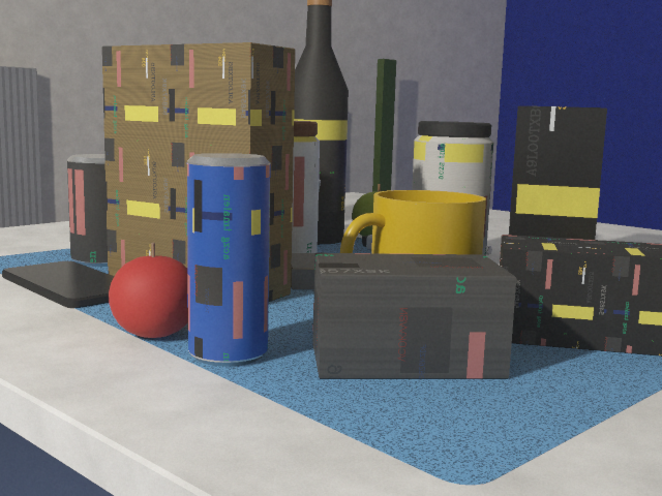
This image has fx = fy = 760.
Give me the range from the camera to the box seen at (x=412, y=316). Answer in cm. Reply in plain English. That's 46.9cm.
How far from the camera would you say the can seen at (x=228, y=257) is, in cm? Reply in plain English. Estimated at 47.3cm.
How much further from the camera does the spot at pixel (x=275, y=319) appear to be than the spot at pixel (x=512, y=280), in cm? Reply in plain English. By about 13.0cm.
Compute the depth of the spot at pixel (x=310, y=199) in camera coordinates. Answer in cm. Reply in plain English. 78.7cm.
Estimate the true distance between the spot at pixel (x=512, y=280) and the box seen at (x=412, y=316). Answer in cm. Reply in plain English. Somewhere around 6.6cm.
